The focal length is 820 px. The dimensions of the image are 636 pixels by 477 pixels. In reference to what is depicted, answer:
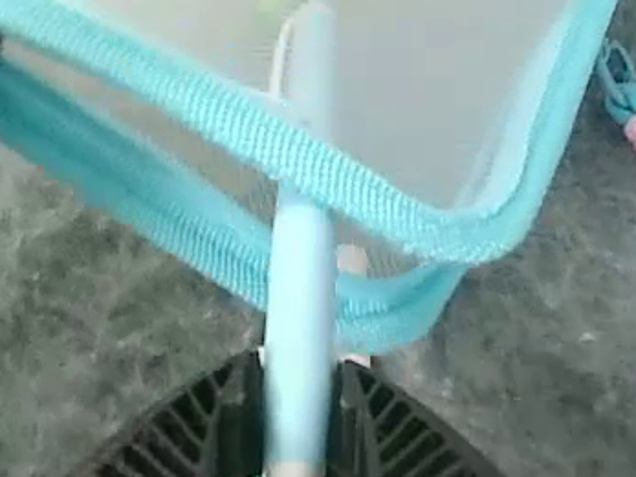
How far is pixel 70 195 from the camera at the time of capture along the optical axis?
0.786ft

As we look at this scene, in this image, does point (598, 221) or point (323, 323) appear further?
point (598, 221)

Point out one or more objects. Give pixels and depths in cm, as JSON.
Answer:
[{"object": "light blue pen", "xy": [303, 274], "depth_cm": 13.9}]

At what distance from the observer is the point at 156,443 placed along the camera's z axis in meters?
0.108

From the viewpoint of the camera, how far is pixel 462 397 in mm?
217

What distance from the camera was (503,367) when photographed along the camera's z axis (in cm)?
21.9

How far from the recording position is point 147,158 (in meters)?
0.178

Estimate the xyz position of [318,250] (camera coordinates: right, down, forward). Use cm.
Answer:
(0.0, 0.2, 14.1)

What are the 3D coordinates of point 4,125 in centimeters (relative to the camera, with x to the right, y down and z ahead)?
(-6.7, -2.4, 18.2)

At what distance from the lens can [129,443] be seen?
10.6cm

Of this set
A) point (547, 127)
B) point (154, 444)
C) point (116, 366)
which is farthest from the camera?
point (116, 366)

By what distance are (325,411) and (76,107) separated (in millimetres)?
89

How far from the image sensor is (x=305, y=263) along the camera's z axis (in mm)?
140

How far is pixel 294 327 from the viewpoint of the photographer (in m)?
0.135

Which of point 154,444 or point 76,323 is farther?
point 76,323

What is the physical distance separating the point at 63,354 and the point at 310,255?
112 mm

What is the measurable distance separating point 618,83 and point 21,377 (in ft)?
0.614

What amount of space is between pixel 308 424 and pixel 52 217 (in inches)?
5.31
